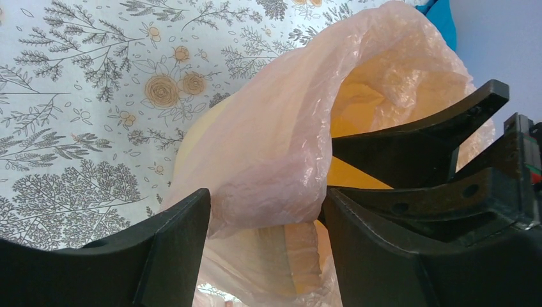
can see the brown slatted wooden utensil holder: No
pixel x=164, y=168 / the bag at x=281, y=147 distance: 9.6 in
pixel x=48, y=152-pixel x=190, y=27 closer to camera: Pixel x=48, y=152
